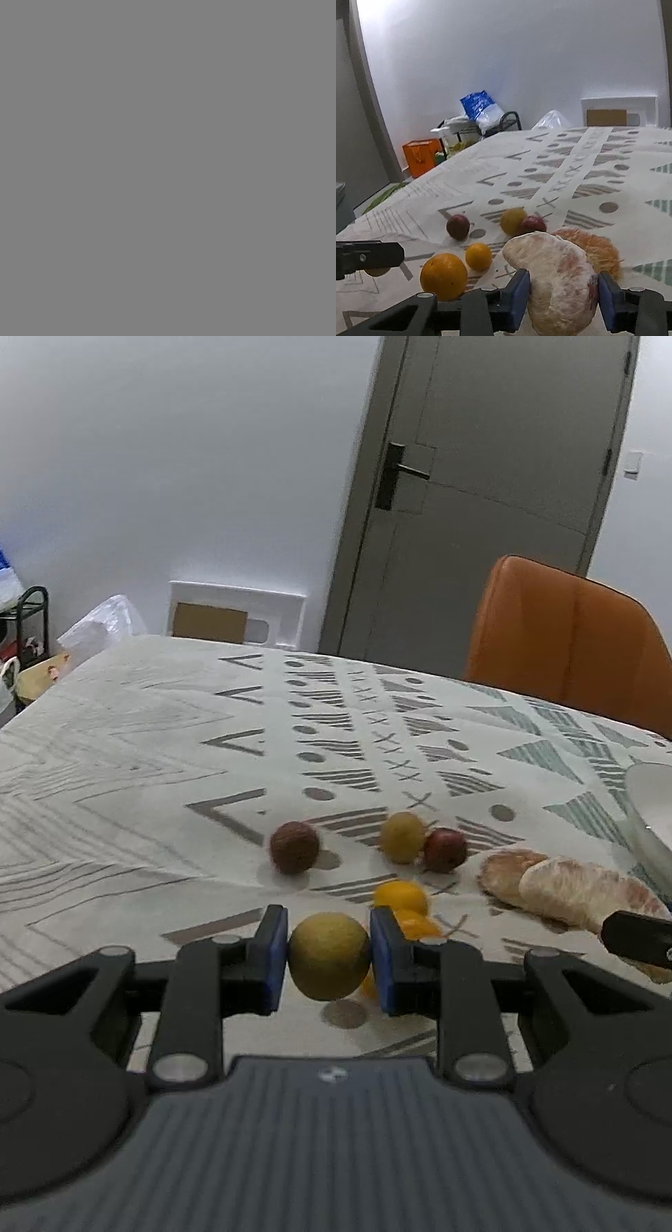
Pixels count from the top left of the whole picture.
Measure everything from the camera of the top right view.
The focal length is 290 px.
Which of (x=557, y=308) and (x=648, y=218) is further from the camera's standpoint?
(x=648, y=218)

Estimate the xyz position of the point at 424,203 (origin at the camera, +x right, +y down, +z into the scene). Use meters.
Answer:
(-0.110, 0.046, 0.395)

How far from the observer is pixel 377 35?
8.087ft

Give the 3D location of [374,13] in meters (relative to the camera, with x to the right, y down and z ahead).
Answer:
(-1.322, -1.505, 2.380)

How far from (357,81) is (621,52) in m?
2.308

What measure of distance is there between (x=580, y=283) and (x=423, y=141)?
2.589 m

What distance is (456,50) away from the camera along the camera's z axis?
211.3 cm

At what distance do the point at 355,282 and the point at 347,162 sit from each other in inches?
101.40

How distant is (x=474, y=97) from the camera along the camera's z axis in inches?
78.68

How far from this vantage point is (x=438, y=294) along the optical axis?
0.209 meters

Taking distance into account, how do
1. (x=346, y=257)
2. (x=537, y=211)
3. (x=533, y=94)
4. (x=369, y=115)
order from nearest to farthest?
(x=346, y=257) → (x=537, y=211) → (x=533, y=94) → (x=369, y=115)

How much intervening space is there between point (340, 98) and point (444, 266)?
274.3 centimetres

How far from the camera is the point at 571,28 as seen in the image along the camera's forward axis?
159.8 cm

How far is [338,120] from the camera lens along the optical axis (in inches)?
94.05

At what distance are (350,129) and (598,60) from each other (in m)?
2.204

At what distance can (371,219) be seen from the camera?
0.404 m

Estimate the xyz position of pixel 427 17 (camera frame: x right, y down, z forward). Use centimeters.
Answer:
(-68.1, -122.7, 213.1)

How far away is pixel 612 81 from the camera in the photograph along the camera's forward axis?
159.5 cm

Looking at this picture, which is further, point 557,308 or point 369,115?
point 369,115

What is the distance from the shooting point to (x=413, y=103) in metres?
2.592

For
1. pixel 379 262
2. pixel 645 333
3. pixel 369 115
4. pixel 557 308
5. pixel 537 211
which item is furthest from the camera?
pixel 369 115

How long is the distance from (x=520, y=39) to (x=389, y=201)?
5.404 feet
